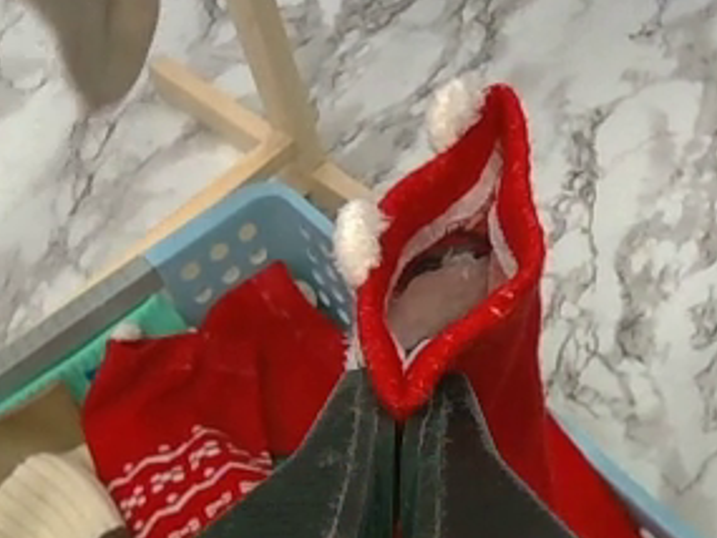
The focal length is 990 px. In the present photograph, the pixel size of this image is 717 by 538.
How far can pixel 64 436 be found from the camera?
1.306ft

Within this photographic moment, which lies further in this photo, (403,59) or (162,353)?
(403,59)

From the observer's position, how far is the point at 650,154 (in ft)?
1.665

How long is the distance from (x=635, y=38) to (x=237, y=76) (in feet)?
0.785

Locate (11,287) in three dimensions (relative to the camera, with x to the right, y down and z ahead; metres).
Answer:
(-0.181, 0.010, 0.538)

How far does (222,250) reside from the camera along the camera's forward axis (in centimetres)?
42.9

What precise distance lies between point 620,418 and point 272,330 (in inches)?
6.16

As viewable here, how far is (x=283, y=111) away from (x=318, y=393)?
0.461ft

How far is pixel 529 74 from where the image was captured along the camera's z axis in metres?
0.563

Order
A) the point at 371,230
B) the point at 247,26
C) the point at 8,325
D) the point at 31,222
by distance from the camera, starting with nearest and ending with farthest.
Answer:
the point at 371,230
the point at 247,26
the point at 8,325
the point at 31,222

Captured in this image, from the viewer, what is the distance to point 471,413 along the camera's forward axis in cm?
12.0

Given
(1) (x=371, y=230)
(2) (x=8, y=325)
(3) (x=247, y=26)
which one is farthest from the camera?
(2) (x=8, y=325)

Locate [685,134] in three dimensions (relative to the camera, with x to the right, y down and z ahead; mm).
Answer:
(174, -72, 511)

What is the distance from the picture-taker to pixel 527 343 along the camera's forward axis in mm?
160

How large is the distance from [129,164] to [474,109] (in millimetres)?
447

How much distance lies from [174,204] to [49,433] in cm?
18.6

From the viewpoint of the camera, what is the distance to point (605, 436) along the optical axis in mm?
416

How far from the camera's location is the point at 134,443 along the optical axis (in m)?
0.392

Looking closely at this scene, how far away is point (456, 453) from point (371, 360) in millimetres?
29

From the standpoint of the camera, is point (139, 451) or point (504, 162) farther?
point (139, 451)

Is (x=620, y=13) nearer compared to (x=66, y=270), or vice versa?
(x=66, y=270)

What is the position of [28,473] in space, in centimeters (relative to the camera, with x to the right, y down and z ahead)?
(-12.1, 7.6, 37.6)

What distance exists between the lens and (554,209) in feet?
1.632
